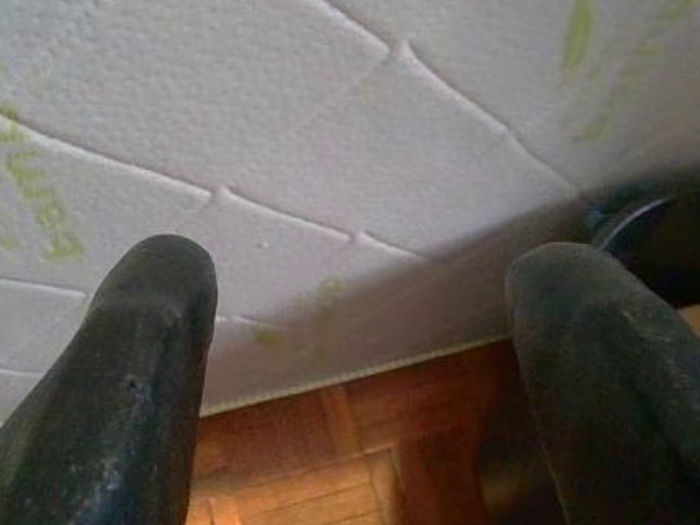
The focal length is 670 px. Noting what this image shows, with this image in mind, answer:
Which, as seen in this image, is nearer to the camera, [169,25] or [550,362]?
[550,362]

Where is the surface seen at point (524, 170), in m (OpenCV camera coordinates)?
(0.097, -0.051, 0.373)

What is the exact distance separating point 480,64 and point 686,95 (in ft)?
0.475

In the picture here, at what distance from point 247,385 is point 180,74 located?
1.295 ft

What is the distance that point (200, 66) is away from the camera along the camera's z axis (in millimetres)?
232

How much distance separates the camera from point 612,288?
0.264 feet

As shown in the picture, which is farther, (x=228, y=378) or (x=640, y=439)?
(x=228, y=378)

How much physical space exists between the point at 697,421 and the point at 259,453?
59.8 centimetres

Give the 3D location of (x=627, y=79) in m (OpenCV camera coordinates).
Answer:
(0.135, -0.090, 0.325)

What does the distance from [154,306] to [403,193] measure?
0.288 m

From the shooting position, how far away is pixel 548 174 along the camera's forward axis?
0.387 metres

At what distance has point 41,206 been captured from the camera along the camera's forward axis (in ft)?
0.896

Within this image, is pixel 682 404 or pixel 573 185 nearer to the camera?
pixel 682 404

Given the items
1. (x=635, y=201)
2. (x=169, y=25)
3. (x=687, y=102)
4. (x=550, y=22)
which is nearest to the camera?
(x=169, y=25)

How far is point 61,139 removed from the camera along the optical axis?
0.242 meters

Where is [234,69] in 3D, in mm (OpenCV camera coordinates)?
(-42, -71, 239)

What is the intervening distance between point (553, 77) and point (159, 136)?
178 millimetres

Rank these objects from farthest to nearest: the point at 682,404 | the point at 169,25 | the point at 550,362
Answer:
the point at 169,25
the point at 550,362
the point at 682,404

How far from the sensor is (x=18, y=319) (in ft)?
1.152

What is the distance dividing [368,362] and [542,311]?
1.786 feet

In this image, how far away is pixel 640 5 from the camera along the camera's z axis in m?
0.277

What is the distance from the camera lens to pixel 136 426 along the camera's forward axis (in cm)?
6.0

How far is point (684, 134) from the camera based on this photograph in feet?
1.290
